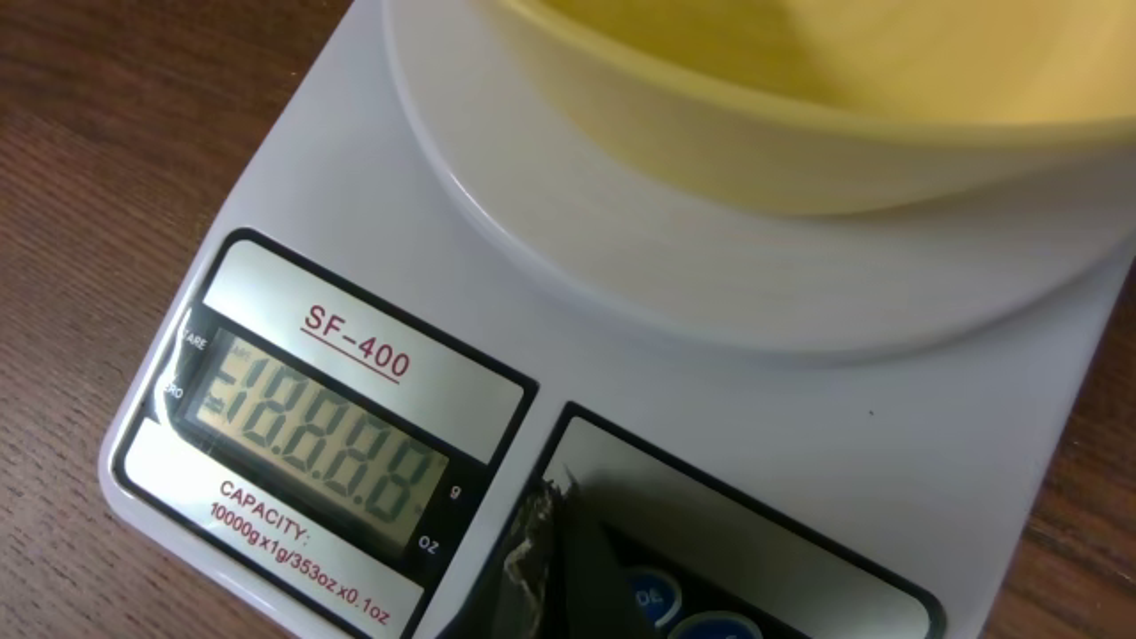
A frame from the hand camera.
Prompt: To push the display off the nearer of the photo's left and right edges, which side of it do I poke, right or left?
Response: Right.

Prompt: Does the left half of the photo contain more or less of the pale-yellow bowl at (849, 89) than the right half?
Response: Less.

